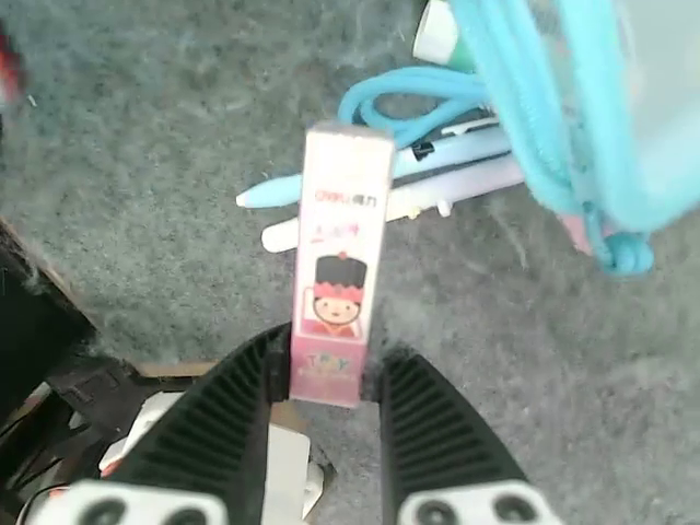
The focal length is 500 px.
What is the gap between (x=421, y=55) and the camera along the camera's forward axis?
18.2 cm

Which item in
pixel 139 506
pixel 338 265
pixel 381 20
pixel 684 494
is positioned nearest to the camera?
pixel 139 506

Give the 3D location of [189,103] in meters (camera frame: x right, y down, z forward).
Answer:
(-0.061, -0.061, 0.197)

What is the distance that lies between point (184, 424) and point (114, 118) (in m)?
0.150

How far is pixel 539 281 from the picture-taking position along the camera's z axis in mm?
228

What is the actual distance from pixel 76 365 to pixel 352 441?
5.58 inches

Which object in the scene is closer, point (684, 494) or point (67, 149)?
point (67, 149)

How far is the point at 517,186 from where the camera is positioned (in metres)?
0.211

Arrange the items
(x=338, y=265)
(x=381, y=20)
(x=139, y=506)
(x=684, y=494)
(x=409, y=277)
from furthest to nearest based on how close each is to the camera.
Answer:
(x=684, y=494) → (x=409, y=277) → (x=381, y=20) → (x=338, y=265) → (x=139, y=506)

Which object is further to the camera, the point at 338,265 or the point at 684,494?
the point at 684,494

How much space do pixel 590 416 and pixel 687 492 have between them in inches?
3.54

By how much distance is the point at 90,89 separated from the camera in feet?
0.637

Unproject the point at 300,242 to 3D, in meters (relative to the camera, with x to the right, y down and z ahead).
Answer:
(-0.010, -0.003, 0.108)

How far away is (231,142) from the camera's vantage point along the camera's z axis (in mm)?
203

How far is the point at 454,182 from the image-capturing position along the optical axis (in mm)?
205

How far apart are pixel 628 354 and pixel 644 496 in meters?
0.100

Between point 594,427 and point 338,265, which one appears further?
point 594,427

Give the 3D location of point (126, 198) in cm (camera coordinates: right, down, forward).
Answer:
(-9.2, -2.5, 21.1)

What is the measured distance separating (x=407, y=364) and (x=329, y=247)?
1.38 inches

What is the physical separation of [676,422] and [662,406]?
1.5 centimetres

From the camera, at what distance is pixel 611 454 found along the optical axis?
269 mm

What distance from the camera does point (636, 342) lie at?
9.53 inches

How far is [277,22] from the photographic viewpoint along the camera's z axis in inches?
7.33
